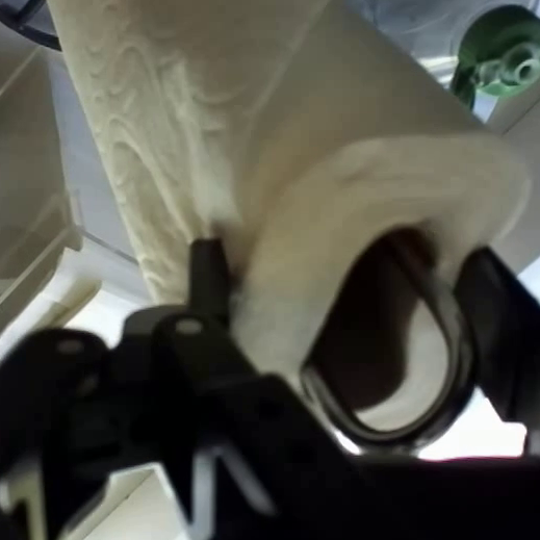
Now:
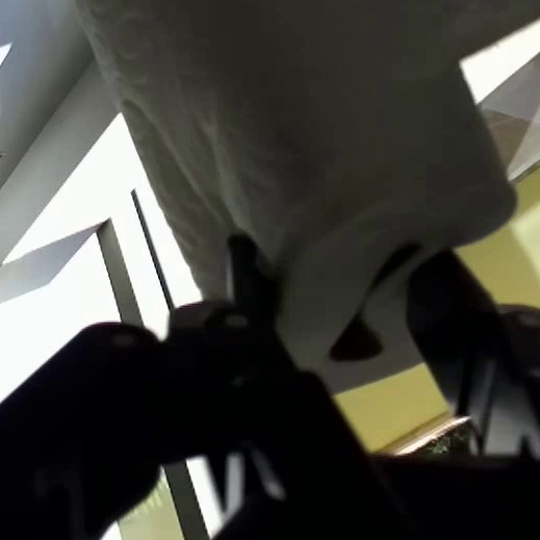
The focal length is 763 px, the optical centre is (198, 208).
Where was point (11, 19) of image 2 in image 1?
hidden
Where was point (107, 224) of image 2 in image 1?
out of view
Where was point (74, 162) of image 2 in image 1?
out of view
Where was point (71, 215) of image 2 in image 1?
out of view
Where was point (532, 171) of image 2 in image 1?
out of view
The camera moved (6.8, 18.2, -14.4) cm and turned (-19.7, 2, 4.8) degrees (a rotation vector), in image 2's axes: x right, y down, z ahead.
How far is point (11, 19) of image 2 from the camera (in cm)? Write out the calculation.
In image 1: hidden, so can't triangulate
Estimated depth ≈ 84.2 cm
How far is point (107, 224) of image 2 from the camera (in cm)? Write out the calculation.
In image 1: out of view, so can't triangulate
Estimated depth ≈ 106.1 cm
